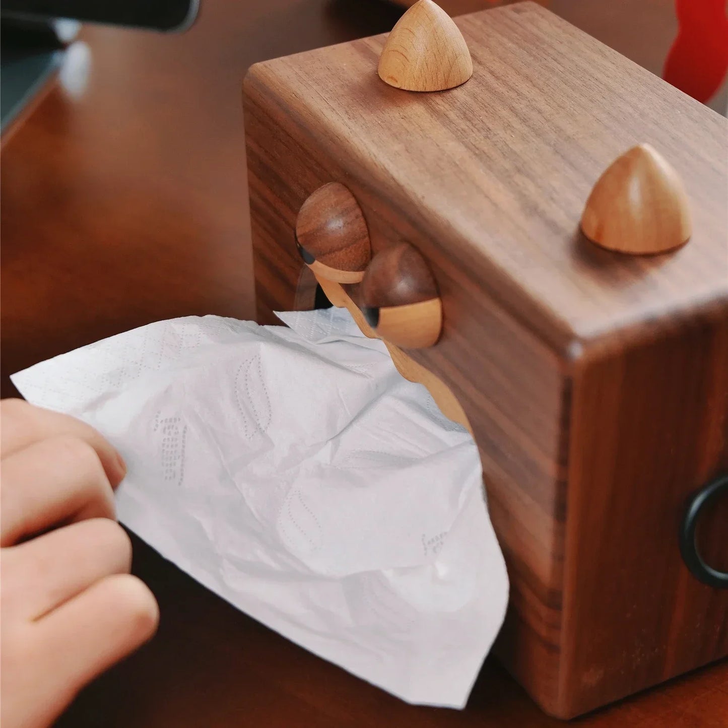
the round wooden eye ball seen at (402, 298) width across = 2.7 cm.
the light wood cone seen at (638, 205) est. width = 2.6 cm.
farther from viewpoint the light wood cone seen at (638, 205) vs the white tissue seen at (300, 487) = The white tissue.
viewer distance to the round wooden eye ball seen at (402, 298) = 40.5 cm.
